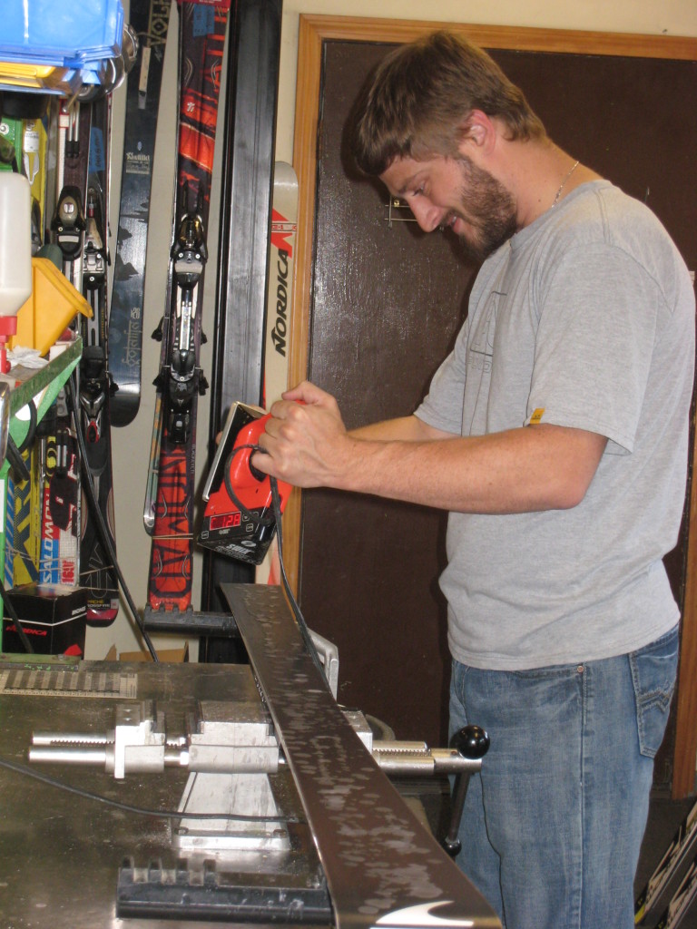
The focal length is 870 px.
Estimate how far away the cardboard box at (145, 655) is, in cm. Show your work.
Opposite edges: (106, 655), (188, 654)
Physical span ≈ 29.2 cm
Span in the image = √((188 - 106)² + (655 - 654)²) = 82 px
Depth = focal length × physical span / span in the image = 870 × 29.2 / 82 = 309.8 cm
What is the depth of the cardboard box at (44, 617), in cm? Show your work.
Opposite edges: (2, 621), (87, 621)
Physical span ≈ 21.2 cm
Span in the image = 87 - 2 = 85 px
Depth = focal length × physical span / span in the image = 870 × 21.2 / 85 = 217.0 cm
